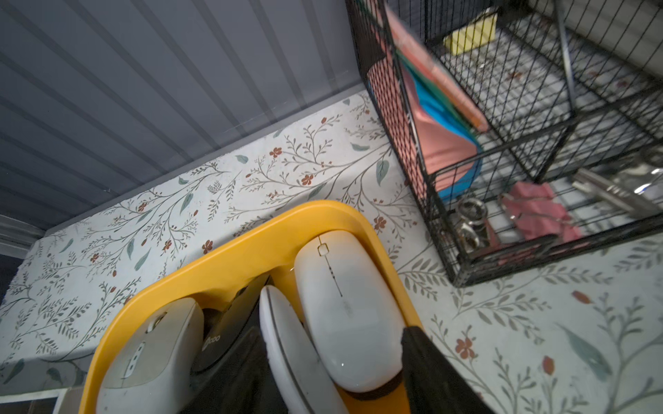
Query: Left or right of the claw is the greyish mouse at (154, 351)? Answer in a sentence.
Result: To center on the greyish mouse at (154, 351), the arm must translate left.
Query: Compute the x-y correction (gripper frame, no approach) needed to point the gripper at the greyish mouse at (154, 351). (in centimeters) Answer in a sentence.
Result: In the gripper's frame, pointing the fingers straight at the greyish mouse at (154, 351) calls for a shift of 12.9 cm left and 7.7 cm down.
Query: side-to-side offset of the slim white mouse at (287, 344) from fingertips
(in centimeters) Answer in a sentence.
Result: In the left-right direction, the slim white mouse at (287, 344) is displaced from the claw by 2.4 cm left.
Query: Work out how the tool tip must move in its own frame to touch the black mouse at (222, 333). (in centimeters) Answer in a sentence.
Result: The TCP reaches the black mouse at (222, 333) after a tool-frame translation of 7.8 cm left, 6.4 cm down and 4.8 cm forward.
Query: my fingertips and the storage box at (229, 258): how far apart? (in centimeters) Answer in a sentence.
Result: The distance from the fingertips to the storage box at (229, 258) is 13.3 cm.
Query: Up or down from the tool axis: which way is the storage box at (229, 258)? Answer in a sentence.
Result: In gripper coordinates, pointing straight at the storage box at (229, 258) requires the gripper to move down.
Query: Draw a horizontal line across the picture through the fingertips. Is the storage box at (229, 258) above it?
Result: Yes.
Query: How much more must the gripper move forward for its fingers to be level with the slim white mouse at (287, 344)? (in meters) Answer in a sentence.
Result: The axial distance from the jaws to the slim white mouse at (287, 344) is 0.018 m.
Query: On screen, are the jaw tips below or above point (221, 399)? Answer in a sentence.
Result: The jaw tips appear above point (221, 399) in the 2D image.
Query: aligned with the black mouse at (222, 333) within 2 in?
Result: no
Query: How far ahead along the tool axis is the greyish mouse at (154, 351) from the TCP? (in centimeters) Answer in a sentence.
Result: The along-axis distance from the fingertips to the greyish mouse at (154, 351) works out to 4.5 cm.
